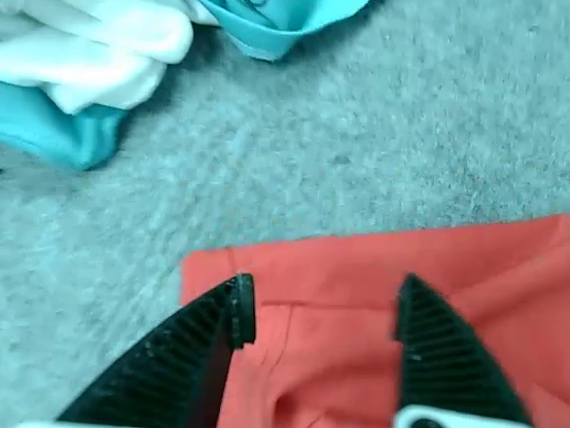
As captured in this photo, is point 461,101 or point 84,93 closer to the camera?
point 84,93

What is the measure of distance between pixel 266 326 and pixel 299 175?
0.241ft

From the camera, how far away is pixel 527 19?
25.5 cm

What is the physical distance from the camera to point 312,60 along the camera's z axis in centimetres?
23.8

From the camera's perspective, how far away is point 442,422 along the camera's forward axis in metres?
0.08

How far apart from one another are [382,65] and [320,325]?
5.30 inches

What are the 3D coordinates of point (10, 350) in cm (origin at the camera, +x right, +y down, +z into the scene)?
(-12.1, 6.0, 20.5)

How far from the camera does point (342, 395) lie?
208mm

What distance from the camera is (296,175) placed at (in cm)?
22.8

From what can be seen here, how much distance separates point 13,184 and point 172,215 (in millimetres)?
74

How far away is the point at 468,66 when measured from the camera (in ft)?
0.81

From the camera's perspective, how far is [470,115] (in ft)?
0.80

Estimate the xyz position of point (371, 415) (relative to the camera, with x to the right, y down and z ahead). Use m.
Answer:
(0.038, 0.088, 0.208)

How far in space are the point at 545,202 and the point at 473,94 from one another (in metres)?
0.07

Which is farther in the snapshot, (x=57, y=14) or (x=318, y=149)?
(x=318, y=149)

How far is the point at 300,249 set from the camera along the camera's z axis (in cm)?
22.0

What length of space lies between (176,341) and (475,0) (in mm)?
243

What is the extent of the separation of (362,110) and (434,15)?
67mm

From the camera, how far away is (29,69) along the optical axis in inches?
7.34

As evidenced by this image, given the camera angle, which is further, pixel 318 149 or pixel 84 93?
pixel 318 149

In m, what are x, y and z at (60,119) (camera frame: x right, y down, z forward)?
(-0.097, -0.041, 0.200)
